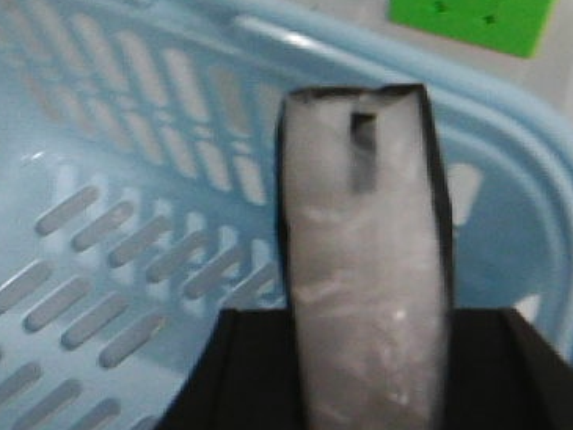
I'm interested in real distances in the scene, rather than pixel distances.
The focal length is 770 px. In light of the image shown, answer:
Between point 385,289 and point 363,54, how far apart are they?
0.527 feet

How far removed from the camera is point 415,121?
103 millimetres

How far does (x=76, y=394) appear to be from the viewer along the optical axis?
397 millimetres

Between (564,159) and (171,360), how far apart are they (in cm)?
23.7

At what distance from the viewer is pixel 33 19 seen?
31.5 centimetres

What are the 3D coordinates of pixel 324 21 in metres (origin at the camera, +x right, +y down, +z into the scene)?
(0.012, -0.063, 0.250)

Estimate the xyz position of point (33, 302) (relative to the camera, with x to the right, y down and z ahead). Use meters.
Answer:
(-0.128, 0.044, 0.415)

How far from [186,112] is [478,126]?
13.9 centimetres

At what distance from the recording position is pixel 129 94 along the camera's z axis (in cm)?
34.4

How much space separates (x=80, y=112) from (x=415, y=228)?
32.0 cm

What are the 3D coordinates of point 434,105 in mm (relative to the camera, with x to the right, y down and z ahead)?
(47, -35, 243)

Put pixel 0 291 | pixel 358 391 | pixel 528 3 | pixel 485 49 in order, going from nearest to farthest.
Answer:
pixel 358 391
pixel 528 3
pixel 0 291
pixel 485 49

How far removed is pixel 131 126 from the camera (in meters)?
0.38

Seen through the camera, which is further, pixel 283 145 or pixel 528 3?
pixel 528 3

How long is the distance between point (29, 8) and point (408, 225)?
0.25 meters

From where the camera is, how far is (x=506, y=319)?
0.11 metres

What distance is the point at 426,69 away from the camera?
0.24m

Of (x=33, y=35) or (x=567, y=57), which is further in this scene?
(x=567, y=57)

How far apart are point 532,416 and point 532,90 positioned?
0.38 m

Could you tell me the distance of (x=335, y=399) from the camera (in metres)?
0.10

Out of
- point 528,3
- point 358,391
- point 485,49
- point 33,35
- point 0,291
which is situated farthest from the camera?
point 485,49

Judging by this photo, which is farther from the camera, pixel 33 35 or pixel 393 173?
pixel 33 35

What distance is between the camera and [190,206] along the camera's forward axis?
1.393ft
